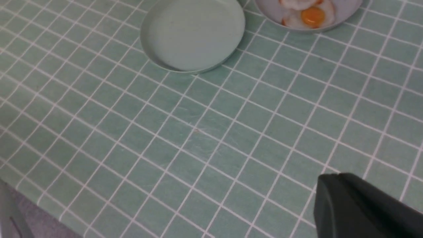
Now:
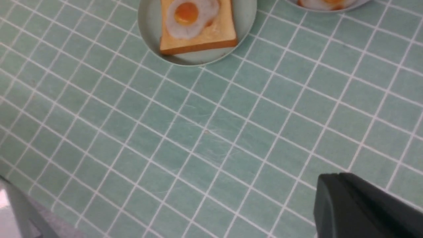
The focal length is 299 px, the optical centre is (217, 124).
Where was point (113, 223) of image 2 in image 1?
[98, 215]
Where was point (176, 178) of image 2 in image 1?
[164, 172]
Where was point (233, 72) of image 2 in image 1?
[222, 80]
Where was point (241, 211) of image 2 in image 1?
[225, 202]
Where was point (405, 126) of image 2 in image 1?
[376, 126]
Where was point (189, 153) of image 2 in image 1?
[179, 149]
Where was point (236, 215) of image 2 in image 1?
[220, 206]
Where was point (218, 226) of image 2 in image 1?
[202, 217]
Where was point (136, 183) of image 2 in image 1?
[125, 177]
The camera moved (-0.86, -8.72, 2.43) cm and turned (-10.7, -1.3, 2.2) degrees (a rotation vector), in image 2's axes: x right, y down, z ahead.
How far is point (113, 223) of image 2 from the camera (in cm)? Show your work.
Same point in image 1: (98, 215)
Lens distortion: small
Corrected for the turn = (98, 215) rotated by (10.7, 1.3, -2.2) degrees = (113, 160)
Disparity in y = 160 − 223 = -63 px
Pixels from centre = 160 − 124 = 36 px
Depth = (focal length × move down − pixels from centre × move ahead) / disparity = (299 × (-8.72) − 36 × 2.43) / (-63) = (-2607.28 − 87.48) / (-63) = -2694.76 / (-63) = 42.8 cm
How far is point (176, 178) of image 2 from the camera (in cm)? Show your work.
Same point in image 1: (164, 172)
Lens distortion: small
Corrected for the turn = (164, 172) rotated by (10.7, 1.3, -2.2) degrees = (172, 118)
Disparity in y = 118 − 178 = -60 px
Pixels from centre = 118 − 124 = -6 px
Depth = (focal length × move down − pixels from centre × move ahead) / disparity = (299 × (-8.72) − (-6) × 2.43) / (-60) = (-2607.28 − (-14.58)) / (-60) = -2592.7 / (-60) = 43.2 cm
